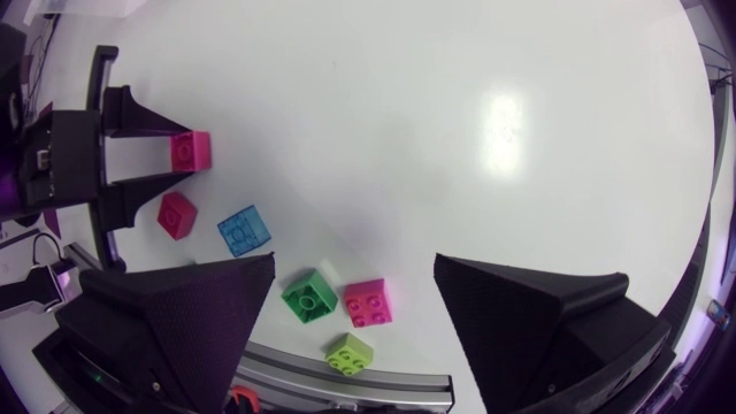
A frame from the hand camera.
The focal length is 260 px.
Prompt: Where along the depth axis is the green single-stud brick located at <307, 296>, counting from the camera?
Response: 189 mm.

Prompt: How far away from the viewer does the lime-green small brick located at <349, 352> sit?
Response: 197 mm.

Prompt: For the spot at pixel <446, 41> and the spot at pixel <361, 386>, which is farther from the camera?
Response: The spot at pixel <361, 386>.

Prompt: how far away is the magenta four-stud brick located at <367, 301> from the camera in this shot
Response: 185 mm.

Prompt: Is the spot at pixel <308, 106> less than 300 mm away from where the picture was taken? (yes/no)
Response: Yes.

